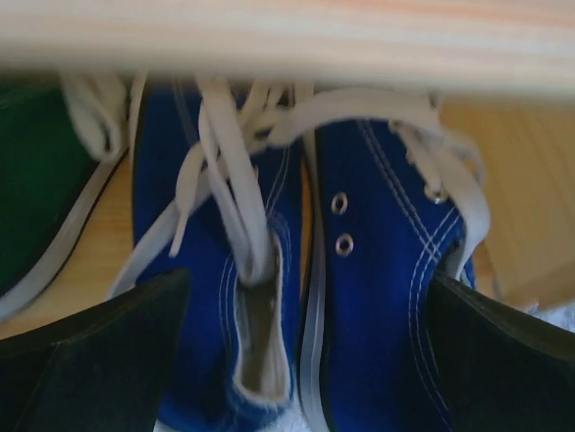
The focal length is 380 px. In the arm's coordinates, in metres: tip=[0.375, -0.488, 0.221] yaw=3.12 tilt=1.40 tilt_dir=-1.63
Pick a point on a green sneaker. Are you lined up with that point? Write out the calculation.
Green sneaker: at (61, 144)
Spot straight below the gripper: (303, 277)
Gap right in the picture: about -0.111 m
Gap up in the picture: about 0.063 m
Picture right, in the arm's axes = (cos(yaw), sin(yaw)) = (cos(3.12), sin(3.12)) = (-1.000, 0.022)
Picture up, in the arm's axes = (-sin(yaw), cos(yaw)) = (-0.022, -1.000)
Move = gap right * picture right + gap up * picture up = -0.111 * (-1.000, 0.022) + 0.063 * (-0.022, -1.000) = (0.110, -0.065) m
Goal = tip + move = (0.375, -0.488) + (0.110, -0.065) = (0.485, -0.553) m
Length of the move = sqrt(0.110^2 + (-0.065)^2) = 0.128 m
Lined up (within 0.02 m)? 0.128 >= 0.02, so no
